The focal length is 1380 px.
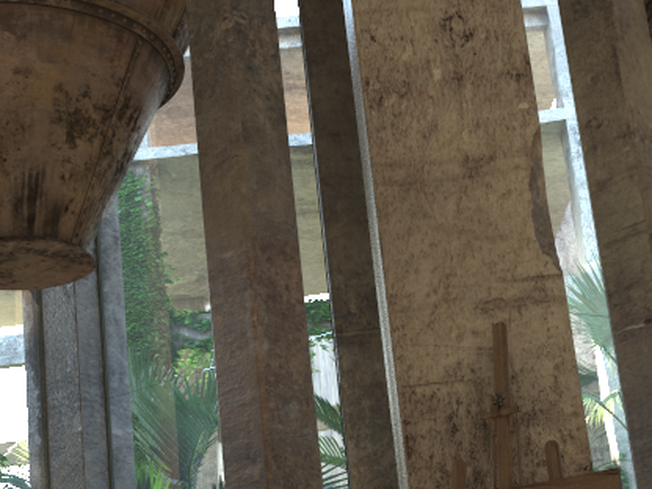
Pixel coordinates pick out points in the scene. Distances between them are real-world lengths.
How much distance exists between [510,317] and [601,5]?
8.46 feet

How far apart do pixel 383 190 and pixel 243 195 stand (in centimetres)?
166

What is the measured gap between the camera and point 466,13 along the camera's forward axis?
16.8ft

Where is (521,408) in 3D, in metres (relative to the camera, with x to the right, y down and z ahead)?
(0.61, 0.51, 4.24)

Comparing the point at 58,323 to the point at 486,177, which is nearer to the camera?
the point at 486,177

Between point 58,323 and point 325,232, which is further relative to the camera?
point 58,323

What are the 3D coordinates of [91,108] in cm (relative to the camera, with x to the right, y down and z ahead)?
(-128, -74, 790)

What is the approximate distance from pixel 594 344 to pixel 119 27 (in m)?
39.1

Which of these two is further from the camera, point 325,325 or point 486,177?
point 325,325

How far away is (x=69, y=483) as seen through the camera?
10.2 metres

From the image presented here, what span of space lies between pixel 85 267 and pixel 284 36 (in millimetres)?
39250

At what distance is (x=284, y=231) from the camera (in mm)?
6532

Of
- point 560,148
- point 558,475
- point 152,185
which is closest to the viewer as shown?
point 558,475

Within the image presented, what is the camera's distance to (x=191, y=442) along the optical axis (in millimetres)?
40132

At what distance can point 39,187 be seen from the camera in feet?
25.5

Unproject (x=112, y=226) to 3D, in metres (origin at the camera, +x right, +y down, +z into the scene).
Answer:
(-5.65, -0.44, 37.89)

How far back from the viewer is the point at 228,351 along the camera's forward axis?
634 cm

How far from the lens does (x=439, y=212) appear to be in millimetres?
4857

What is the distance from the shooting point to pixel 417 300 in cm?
475

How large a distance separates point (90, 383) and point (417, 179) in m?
6.04

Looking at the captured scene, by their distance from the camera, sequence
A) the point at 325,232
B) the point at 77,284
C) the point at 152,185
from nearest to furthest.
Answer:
the point at 325,232
the point at 77,284
the point at 152,185

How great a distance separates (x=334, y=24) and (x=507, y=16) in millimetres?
4065

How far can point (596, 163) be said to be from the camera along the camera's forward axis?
21.6 feet
